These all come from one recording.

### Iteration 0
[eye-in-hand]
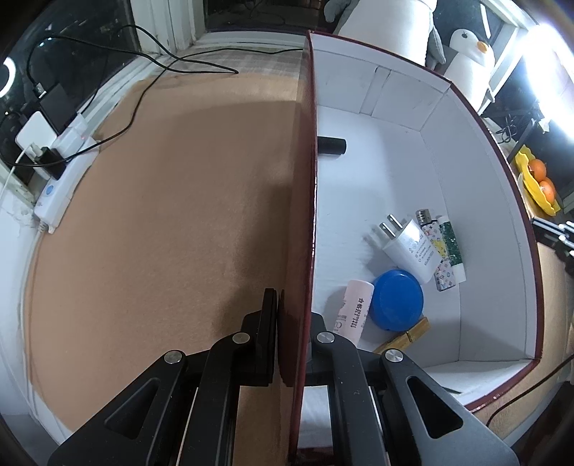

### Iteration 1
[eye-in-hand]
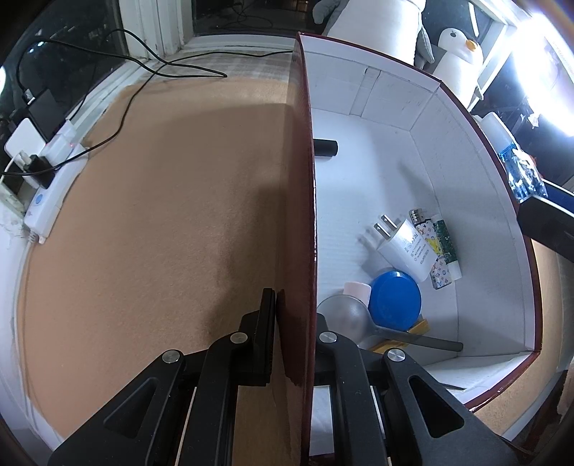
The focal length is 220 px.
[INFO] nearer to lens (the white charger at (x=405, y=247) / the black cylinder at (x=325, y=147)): The white charger
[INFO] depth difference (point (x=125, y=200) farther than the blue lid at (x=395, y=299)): 2.3 centimeters
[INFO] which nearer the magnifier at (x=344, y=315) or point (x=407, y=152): The magnifier at (x=344, y=315)
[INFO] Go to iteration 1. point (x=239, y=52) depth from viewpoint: 31.9 centimeters
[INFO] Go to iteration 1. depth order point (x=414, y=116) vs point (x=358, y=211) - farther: Point (x=414, y=116)
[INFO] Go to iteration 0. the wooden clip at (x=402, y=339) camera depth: 14.0 centimeters
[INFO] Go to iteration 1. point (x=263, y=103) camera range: 24.3 centimeters
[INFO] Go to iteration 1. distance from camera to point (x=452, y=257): 17.3 centimeters
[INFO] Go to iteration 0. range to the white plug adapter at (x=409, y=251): 15.5 centimeters
